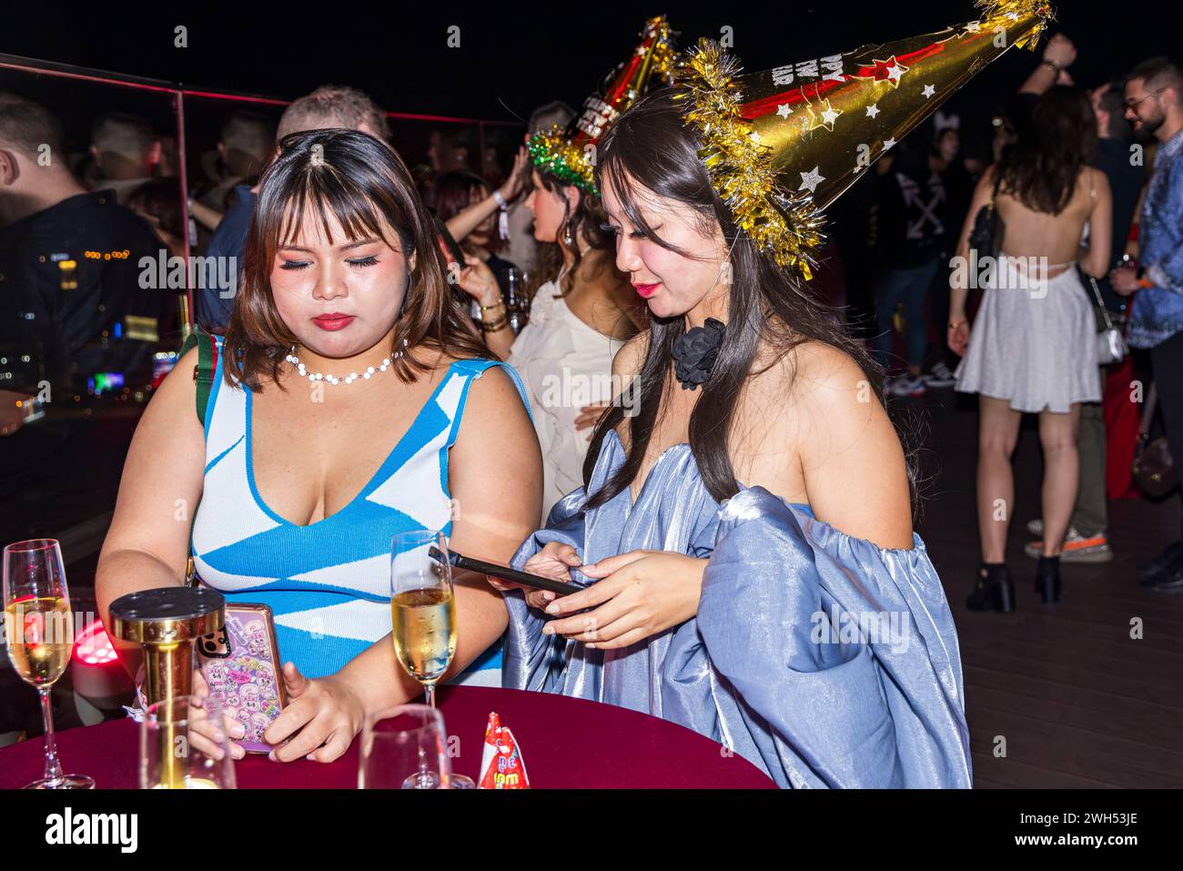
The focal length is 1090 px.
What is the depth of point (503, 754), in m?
1.250
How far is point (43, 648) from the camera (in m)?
1.445
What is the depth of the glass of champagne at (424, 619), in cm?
130.7
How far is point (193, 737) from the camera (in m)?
0.926
